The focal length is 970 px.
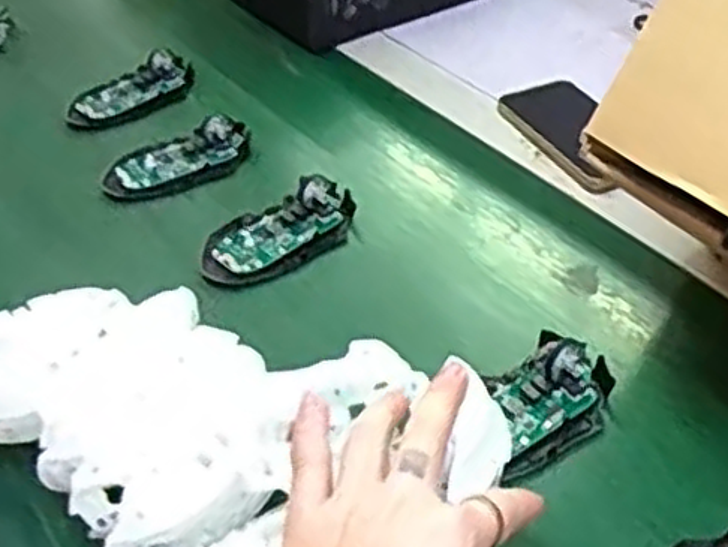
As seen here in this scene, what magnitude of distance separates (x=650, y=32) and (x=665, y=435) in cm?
22.2

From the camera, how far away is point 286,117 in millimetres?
819

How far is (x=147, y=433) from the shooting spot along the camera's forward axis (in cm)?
50.5

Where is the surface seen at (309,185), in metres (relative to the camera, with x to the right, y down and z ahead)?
(-0.038, -0.064, 0.708)

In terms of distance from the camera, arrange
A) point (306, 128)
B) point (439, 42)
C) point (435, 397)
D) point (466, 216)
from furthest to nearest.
point (439, 42) → point (306, 128) → point (466, 216) → point (435, 397)

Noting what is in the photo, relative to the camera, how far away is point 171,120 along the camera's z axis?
2.803 ft

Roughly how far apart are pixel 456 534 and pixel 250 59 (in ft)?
2.006

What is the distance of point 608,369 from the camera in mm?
558

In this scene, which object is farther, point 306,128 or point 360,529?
point 306,128

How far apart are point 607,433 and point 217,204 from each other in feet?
1.181

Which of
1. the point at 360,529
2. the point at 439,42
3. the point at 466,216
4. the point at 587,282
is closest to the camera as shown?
the point at 360,529

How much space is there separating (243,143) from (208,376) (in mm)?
305

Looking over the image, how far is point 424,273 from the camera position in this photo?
0.652 m

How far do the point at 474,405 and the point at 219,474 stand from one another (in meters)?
0.124

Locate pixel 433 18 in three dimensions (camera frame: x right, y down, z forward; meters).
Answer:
(0.068, -0.252, 0.944)

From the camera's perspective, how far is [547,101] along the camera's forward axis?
0.790 meters

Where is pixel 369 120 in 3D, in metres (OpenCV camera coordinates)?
(0.005, -0.127, 0.809)

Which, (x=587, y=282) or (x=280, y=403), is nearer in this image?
(x=280, y=403)

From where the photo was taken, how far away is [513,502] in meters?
0.448

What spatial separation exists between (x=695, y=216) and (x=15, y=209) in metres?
0.549

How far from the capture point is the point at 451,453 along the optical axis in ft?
1.448

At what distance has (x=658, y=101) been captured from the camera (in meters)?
0.467

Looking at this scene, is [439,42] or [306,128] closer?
[306,128]
